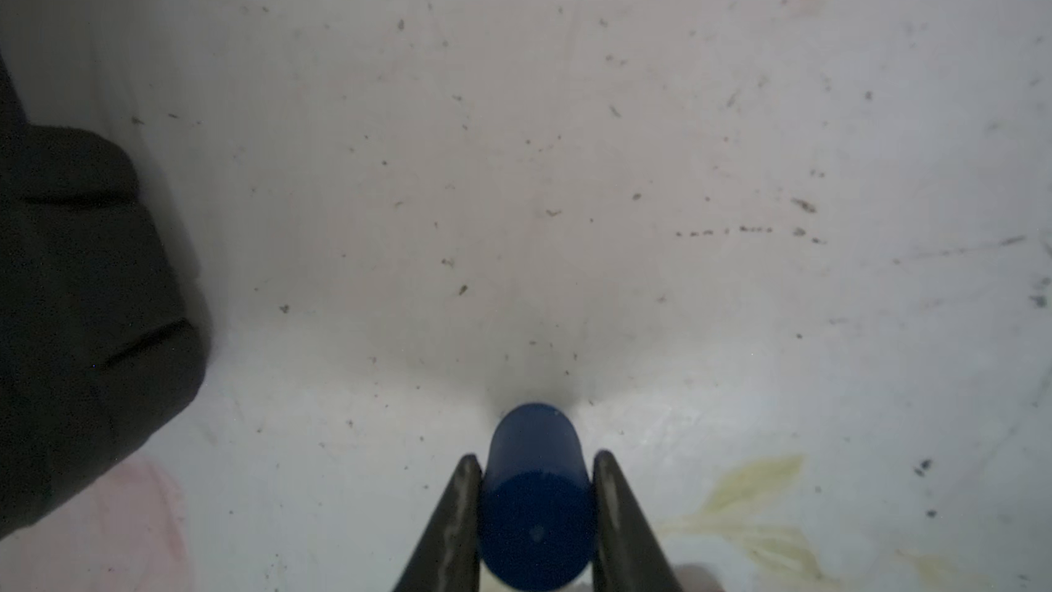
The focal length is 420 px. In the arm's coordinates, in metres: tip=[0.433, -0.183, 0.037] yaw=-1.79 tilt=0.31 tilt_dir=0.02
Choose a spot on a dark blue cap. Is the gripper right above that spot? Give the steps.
Dark blue cap: pixel (534, 498)
Where the gripper would land: (535, 477)
Gap right in the picture ~ 0.001 m
Gap up in the picture ~ 0.007 m, ignoring height (the point only appears below the landing spot because of the viewpoint)
Picture right, in the arm's axes = (cos(yaw), sin(yaw)) = (cos(-1.79), sin(-1.79)) = (-0.217, -0.976)
Picture up, in the arm's axes = (-sin(yaw), cos(yaw)) = (0.976, -0.217)
Move = gap right * picture right + gap up * picture up = 0.001 * (-0.217, -0.976) + 0.007 * (0.976, -0.217) = (0.007, -0.002) m
New position = tip + move = (0.433, -0.183) + (0.007, -0.002) = (0.440, -0.185) m
Distance to move = sqrt(0.007**2 + (-0.002)**2) = 0.007 m
Lined up (within 0.02 m)? 0.007 < 0.02, so yes
